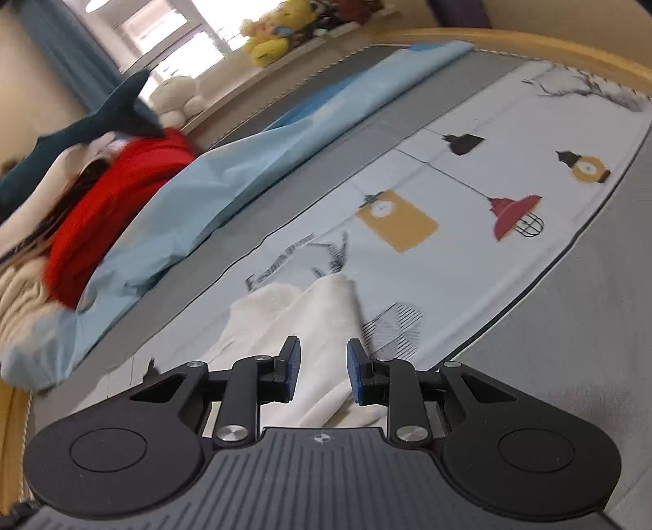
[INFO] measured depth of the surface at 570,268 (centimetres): 21.1
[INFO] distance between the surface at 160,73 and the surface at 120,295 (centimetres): 160.9
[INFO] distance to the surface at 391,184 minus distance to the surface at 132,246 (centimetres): -21.8
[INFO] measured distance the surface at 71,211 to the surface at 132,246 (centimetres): 27.7
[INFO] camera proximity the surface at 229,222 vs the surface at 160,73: surface at 229,222
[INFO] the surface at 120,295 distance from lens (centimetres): 64.2
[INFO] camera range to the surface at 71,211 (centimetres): 62.7
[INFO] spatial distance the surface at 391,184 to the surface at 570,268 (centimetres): 26.1
